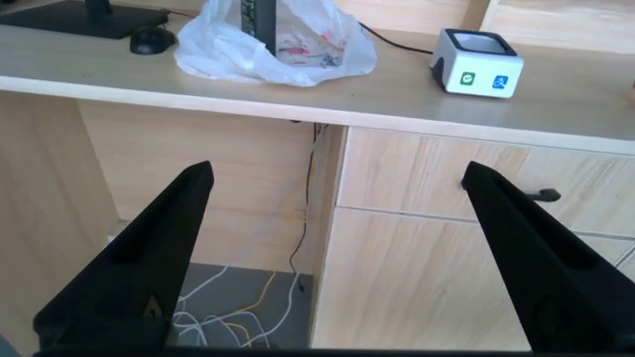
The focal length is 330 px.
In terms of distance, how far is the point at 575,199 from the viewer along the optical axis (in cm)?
43.4

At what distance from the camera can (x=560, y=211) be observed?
44.7cm

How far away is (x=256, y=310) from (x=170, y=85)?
3.105 feet

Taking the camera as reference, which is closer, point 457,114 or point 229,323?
point 457,114

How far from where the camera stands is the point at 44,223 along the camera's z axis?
0.881m

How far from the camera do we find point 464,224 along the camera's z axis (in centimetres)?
47.3

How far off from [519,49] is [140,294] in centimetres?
89.0

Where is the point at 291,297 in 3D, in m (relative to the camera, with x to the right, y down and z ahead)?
(-0.081, 0.408, 1.188)

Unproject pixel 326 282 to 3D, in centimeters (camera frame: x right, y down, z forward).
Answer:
(2.4, 17.0, 57.0)

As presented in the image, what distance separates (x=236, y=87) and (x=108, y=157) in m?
0.837

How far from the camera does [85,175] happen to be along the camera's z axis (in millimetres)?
993

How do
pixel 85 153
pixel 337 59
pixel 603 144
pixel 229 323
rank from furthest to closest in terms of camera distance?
1. pixel 229 323
2. pixel 85 153
3. pixel 337 59
4. pixel 603 144

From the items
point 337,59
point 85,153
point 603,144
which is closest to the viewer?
point 603,144

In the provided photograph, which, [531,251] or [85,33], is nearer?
[531,251]

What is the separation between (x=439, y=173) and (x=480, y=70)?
0.496 feet

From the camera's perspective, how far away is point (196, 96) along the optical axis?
14.87 inches

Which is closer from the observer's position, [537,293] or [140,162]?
[537,293]

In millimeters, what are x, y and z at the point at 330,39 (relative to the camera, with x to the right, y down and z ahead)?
(31, -258, 567)

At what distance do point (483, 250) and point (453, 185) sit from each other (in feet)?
0.475

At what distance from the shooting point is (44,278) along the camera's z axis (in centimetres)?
91.3

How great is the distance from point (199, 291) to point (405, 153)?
104.9 cm

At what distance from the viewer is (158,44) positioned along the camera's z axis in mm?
500

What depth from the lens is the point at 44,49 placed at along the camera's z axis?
481mm
